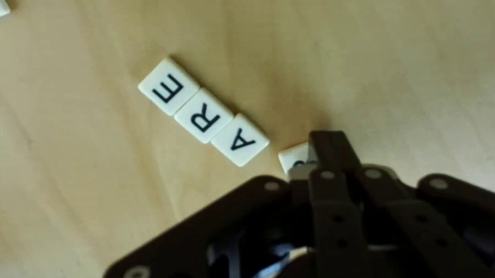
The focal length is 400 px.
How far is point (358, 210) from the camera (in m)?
0.101
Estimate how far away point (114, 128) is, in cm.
17.2
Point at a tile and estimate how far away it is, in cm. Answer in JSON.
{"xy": [168, 85], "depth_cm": 16.0}
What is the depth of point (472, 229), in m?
0.114
